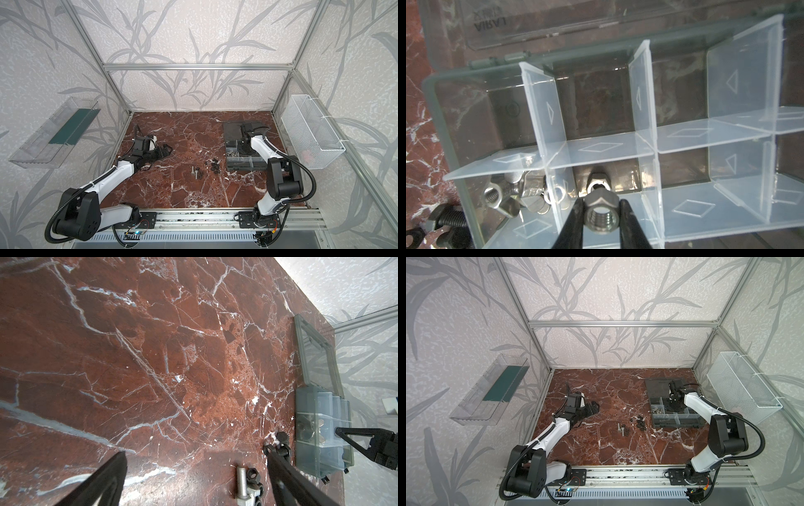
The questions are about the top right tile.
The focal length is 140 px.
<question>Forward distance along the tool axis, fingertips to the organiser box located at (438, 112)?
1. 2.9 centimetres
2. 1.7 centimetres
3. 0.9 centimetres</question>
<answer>1.</answer>
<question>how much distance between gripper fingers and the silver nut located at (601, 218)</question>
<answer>0.8 centimetres</answer>
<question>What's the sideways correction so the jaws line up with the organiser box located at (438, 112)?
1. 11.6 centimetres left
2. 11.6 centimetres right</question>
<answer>1.</answer>
